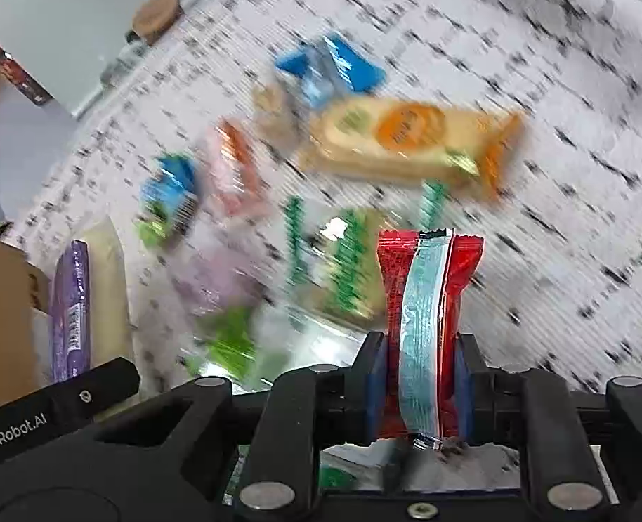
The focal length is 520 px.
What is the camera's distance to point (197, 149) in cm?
32.7

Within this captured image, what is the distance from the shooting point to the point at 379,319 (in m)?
0.215

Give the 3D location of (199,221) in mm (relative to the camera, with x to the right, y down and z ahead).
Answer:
(-74, -22, 309)

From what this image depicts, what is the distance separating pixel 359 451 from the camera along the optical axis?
188 millimetres

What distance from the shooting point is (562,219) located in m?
0.201

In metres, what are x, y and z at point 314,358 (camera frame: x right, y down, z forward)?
(-0.003, 0.040, 0.212)

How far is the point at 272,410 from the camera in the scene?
83mm

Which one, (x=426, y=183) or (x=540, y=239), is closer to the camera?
(x=540, y=239)

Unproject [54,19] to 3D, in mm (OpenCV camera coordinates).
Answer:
(-707, -577, 1107)

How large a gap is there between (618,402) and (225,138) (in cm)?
25.5

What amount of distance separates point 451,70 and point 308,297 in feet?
0.447

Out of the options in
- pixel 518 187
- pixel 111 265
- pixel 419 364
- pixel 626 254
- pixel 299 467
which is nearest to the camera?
pixel 299 467

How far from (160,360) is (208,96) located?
17.7 cm

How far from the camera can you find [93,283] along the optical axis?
9.39 inches

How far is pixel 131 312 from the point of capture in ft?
1.025

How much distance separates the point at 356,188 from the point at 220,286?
83 mm

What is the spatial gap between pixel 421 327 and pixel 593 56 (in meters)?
0.159

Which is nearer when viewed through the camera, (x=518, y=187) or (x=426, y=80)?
(x=518, y=187)

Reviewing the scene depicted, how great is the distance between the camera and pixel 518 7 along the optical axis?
227 mm

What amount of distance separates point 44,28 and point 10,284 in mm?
1097

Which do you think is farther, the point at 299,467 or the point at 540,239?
the point at 540,239

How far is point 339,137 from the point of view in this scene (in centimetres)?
24.1

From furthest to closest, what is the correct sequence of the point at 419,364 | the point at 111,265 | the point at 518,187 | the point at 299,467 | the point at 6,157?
the point at 6,157 > the point at 111,265 > the point at 518,187 > the point at 419,364 > the point at 299,467
